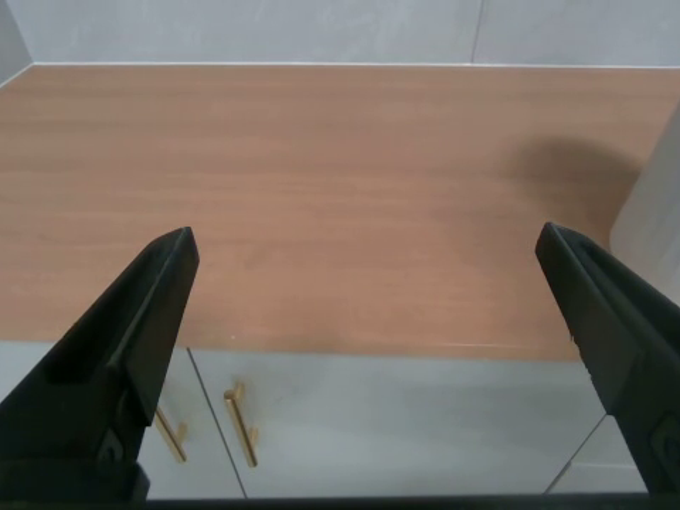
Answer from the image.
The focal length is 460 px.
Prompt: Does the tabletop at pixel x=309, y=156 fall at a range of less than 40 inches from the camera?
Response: yes

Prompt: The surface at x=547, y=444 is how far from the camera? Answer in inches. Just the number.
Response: 19.6

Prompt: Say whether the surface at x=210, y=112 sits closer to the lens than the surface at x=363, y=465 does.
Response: no

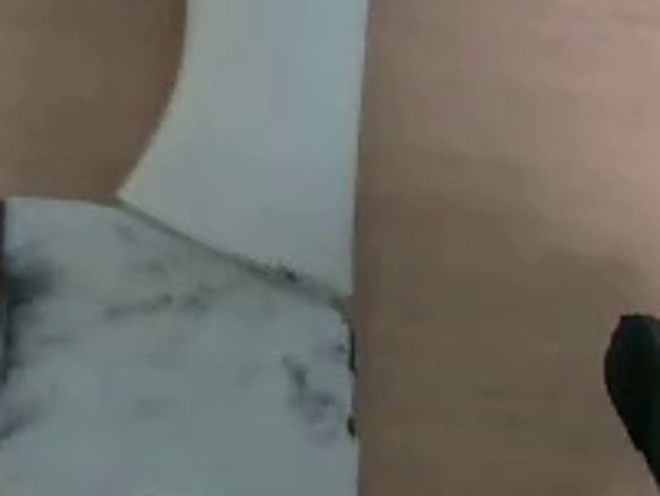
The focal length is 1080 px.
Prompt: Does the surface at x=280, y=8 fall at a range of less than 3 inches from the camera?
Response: no

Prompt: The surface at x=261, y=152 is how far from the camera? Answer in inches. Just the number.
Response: 5.5

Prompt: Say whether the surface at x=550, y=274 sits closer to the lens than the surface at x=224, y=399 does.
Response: no

